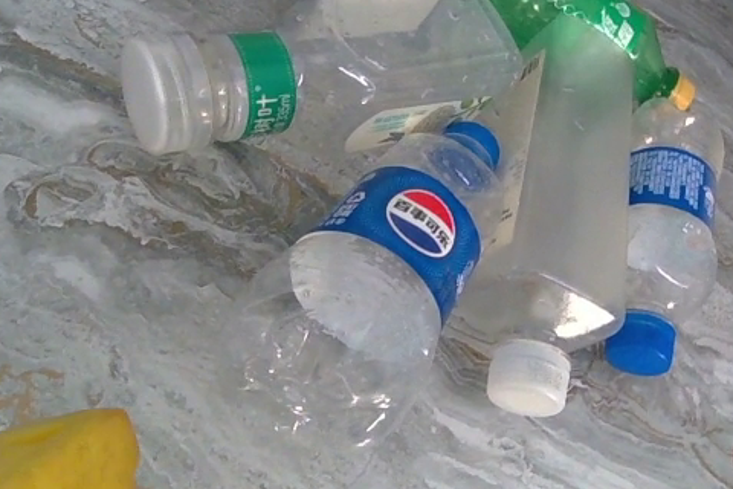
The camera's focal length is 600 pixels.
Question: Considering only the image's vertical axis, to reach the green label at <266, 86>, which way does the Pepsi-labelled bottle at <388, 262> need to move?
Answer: Up.

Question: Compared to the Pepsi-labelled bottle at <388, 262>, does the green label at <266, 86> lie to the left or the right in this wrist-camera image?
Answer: Left.

